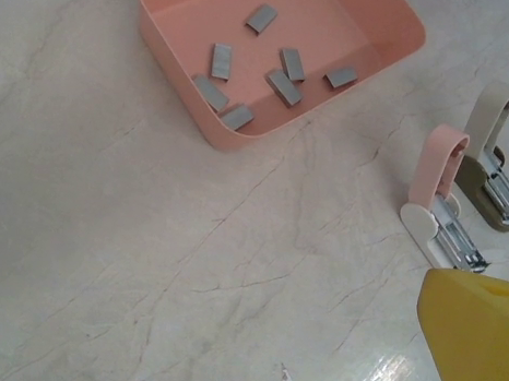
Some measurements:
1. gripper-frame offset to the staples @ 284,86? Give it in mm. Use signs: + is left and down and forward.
-58, 32, 216
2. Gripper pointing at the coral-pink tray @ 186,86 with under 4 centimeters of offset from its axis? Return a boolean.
true
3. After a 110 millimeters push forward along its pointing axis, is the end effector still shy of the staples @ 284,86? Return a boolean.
true
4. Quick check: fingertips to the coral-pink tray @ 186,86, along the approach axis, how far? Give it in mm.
175
